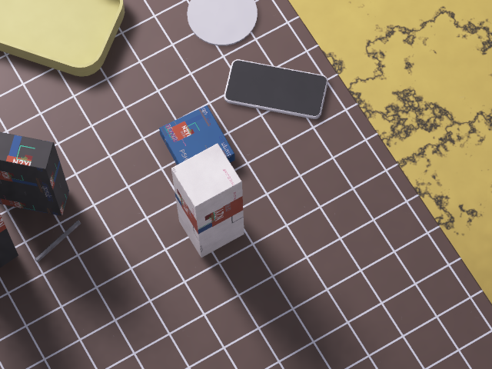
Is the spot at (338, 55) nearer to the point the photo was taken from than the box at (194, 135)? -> no
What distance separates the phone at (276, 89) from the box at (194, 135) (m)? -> around 0.14 meters
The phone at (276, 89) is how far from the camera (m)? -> around 2.33 meters
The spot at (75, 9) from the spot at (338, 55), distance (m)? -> around 1.05 meters
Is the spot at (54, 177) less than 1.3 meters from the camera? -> no
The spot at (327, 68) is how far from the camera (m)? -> around 2.36 meters
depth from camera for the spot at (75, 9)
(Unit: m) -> around 2.39 meters
